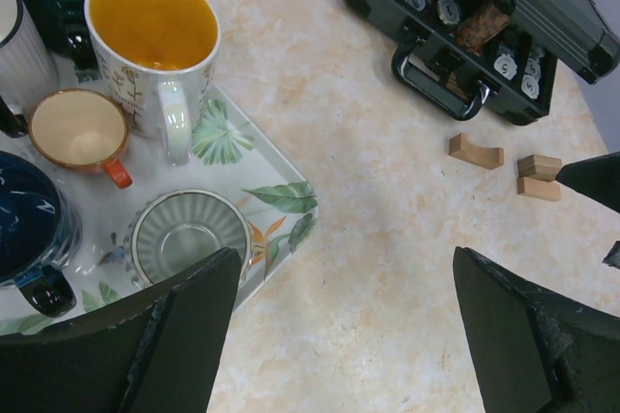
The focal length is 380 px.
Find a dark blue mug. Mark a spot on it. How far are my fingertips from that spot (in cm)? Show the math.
Where the fingertips would meet: at (345, 257), depth ~ 14.9 cm
Dark blue mug: at (25, 219), depth ~ 30.4 cm
Forward = object depth - fingertip depth = 30.4 - 14.9 = 15.5 cm
Right of the fingertips ~ -26.2 cm
Down from the fingertips ~ -1.0 cm
Straight-line distance = sqrt(forward**2 + right**2 + down**2) = sqrt(15.5**2 + (-26.2)**2 + (-1.0)**2) = 30.5 cm
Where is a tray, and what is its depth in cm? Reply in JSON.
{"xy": [240, 169], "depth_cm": 39.0}
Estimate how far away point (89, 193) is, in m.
0.328
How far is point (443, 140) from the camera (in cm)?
51.6
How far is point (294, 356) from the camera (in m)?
0.374
